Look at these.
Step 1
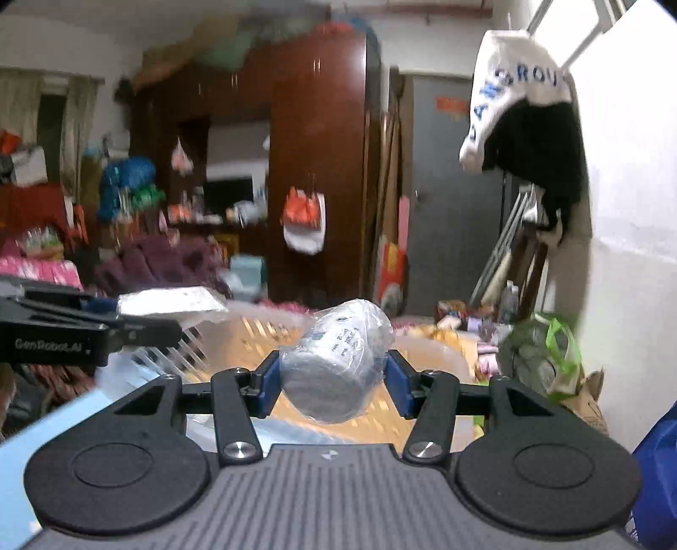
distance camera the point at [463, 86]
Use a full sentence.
The estimated depth of the point at [463, 86] from the camera is 2.06 metres.
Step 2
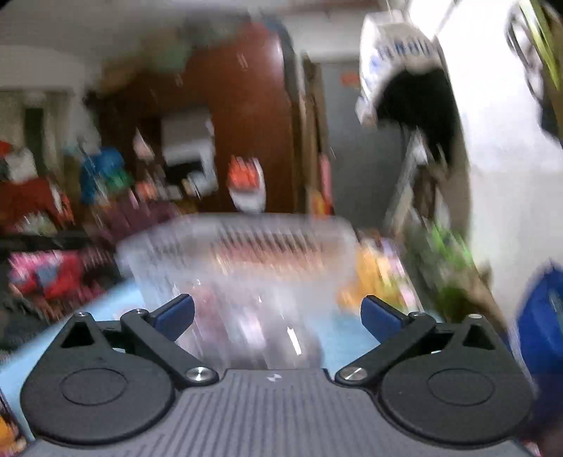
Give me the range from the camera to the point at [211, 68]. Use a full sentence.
The point at [211, 68] appears at a camera distance of 2.23 metres.
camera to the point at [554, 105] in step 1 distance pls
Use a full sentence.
Along the camera's viewing axis, the point at [554, 105] in step 1 is 0.84 metres out.
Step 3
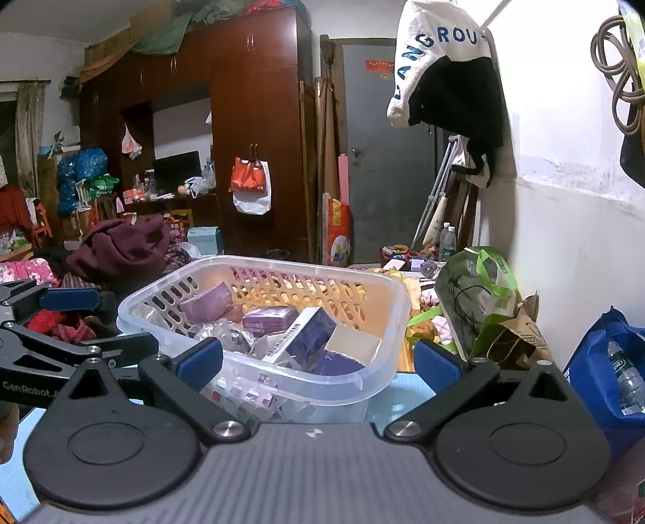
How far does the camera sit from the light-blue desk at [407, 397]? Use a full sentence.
The light-blue desk at [407, 397] has a depth from the camera of 0.32 metres.
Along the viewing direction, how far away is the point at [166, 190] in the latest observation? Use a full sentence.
The camera is separated from the point at [166, 190] in the latest observation by 2.68 metres.
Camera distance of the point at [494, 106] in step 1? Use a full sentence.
The camera sees the point at [494, 106] in step 1 at a depth of 0.81 metres.
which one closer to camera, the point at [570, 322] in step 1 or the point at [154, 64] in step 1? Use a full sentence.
The point at [570, 322] in step 1 and the point at [154, 64] in step 1 differ in depth, and the closer of them is the point at [570, 322] in step 1.
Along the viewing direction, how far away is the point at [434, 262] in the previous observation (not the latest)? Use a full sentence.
Seen from the camera, the point at [434, 262] in the previous observation (not the latest) lies at a depth of 0.87 metres.
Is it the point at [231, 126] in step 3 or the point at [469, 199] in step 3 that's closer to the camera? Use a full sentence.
Checking the point at [231, 126] in step 3 against the point at [469, 199] in step 3, the one with less depth is the point at [469, 199] in step 3.
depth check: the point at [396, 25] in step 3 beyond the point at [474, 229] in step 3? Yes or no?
yes
